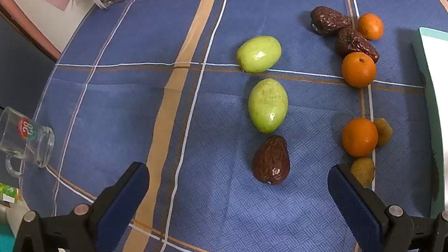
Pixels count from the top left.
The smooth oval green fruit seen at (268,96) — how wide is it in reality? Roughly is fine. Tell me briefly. That'd be about 4 centimetres.
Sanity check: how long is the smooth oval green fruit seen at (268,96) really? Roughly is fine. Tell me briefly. Maybe 5 centimetres.
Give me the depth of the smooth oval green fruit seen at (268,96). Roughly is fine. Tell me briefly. Close to 19 centimetres.
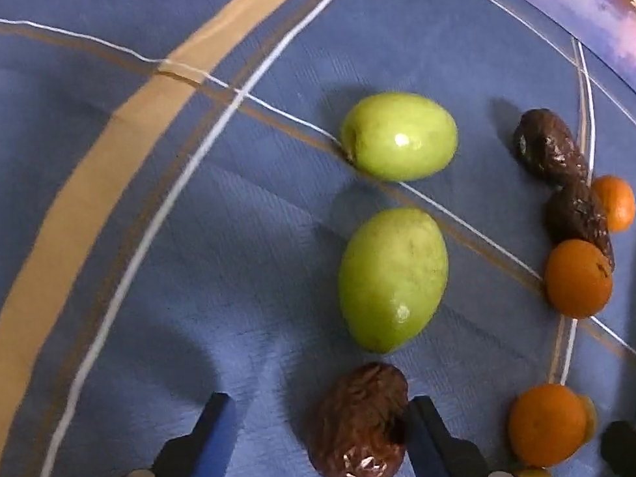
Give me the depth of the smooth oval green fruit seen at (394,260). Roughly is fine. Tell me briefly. Close to 12 centimetres.
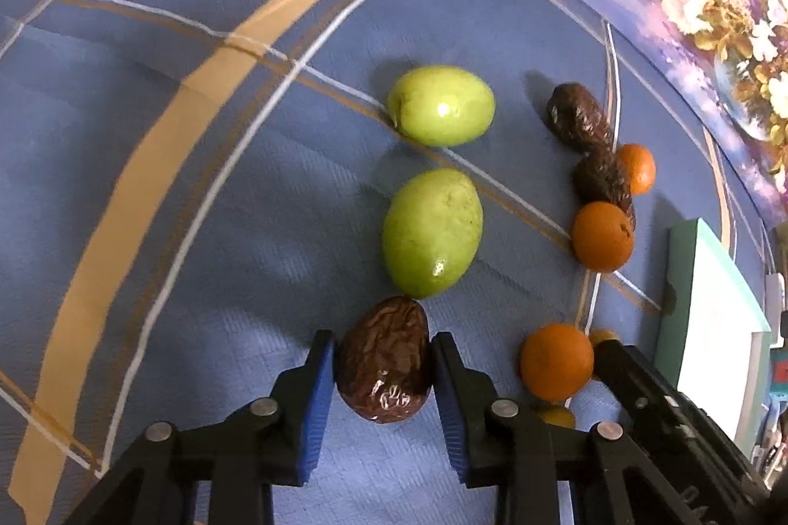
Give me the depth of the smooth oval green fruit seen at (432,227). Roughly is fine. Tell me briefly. Close to 12 centimetres.
